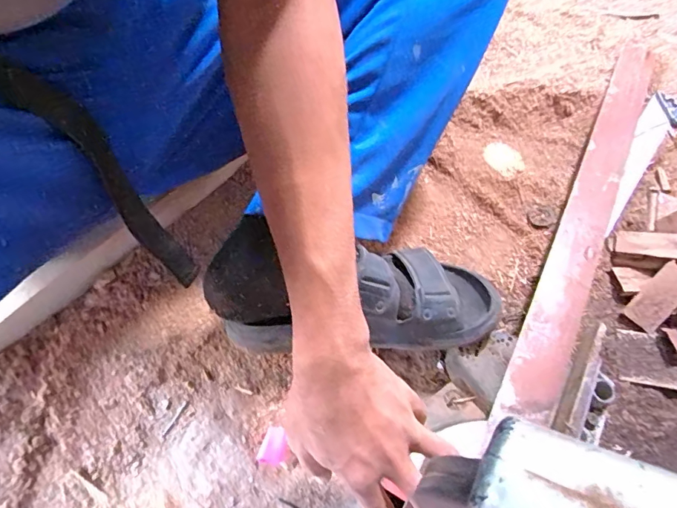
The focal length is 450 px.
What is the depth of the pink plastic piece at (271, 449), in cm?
42.7
